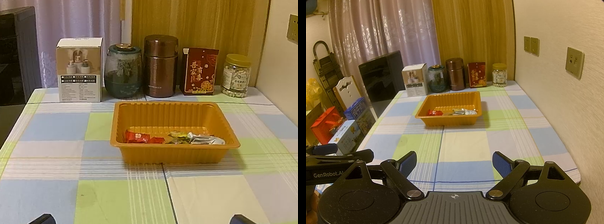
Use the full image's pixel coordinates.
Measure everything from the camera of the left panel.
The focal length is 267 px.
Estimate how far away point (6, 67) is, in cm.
89.3
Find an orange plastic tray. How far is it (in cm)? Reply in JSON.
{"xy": [173, 107], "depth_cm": 69.1}
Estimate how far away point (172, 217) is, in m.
0.46
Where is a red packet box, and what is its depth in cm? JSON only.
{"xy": [199, 70], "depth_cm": 83.6}
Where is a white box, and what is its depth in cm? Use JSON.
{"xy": [79, 74], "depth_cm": 76.0}
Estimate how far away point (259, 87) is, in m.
0.97
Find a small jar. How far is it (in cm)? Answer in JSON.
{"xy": [236, 75], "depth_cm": 85.2}
